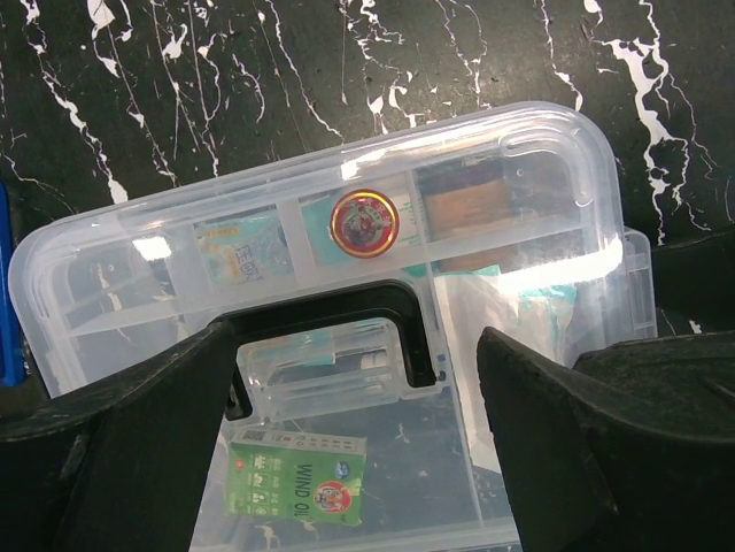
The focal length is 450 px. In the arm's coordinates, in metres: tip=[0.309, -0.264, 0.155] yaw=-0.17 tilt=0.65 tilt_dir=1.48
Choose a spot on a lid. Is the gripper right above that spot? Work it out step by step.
Lid: at (484, 213)
Going straight down, the gripper lands at: (355, 329)
Offset right in the image ~ 0.041 m
Offset up in the image ~ 0.039 m
Image right, in the arm's axes = (cos(yaw), sin(yaw)) = (cos(-0.17), sin(-0.17)) = (0.986, -0.169)
Image up, in the arm's axes = (-sin(yaw), cos(yaw)) = (0.169, 0.986)
Move = offset right * image right + offset up * image up = 0.041 * (0.986, -0.169) + 0.039 * (0.169, 0.986) = (0.047, 0.032) m
New position = tip + move = (0.309, -0.264) + (0.047, 0.032) = (0.356, -0.232) m
Length of the move = sqrt(0.047**2 + 0.032**2) = 0.057 m
Lined up (within 0.02 m)? 0.057 >= 0.02, so no
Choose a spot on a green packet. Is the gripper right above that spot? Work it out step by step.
Green packet: at (287, 474)
Going straight down, the gripper lands at: (355, 329)
Offset right in the image ~ -0.029 m
Offset up in the image ~ -0.064 m
Image right, in the arm's axes = (cos(yaw), sin(yaw)) = (cos(-0.17), sin(-0.17)) = (0.986, -0.169)
Image up, in the arm's axes = (-sin(yaw), cos(yaw)) = (0.169, 0.986)
Move = offset right * image right + offset up * image up = -0.029 * (0.986, -0.169) + (-0.064) * (0.169, 0.986) = (-0.039, -0.058) m
New position = tip + move = (0.309, -0.264) + (-0.039, -0.058) = (0.270, -0.322) m
Length of the move = sqrt((-0.039)**2 + (-0.058)**2) = 0.070 m
Lined up (within 0.02 m)? 0.070 >= 0.02, so no
